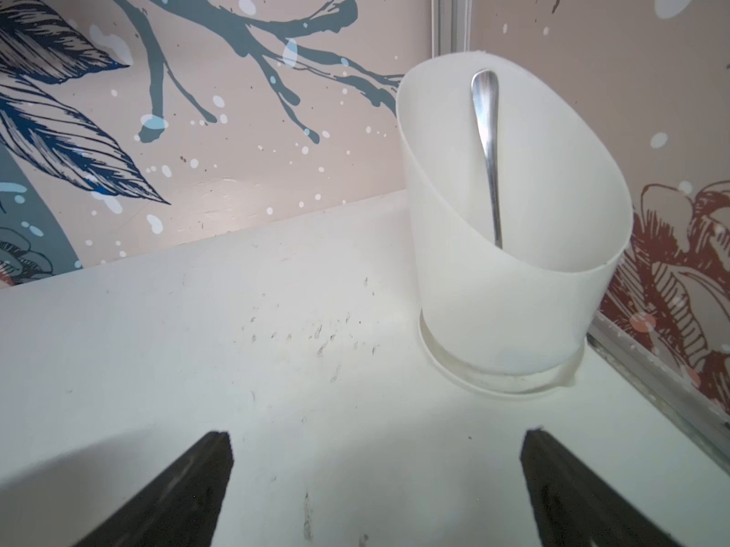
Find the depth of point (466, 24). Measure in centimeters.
The camera is 38.9 cm from point (466, 24).
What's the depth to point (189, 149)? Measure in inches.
16.8 in from the camera.
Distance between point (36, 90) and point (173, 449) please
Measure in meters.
About 0.422 m apart.
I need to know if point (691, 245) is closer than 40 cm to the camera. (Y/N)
Y.
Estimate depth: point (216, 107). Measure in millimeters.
I'd say 411 mm.
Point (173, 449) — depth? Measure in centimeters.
20.7 cm, roughly.
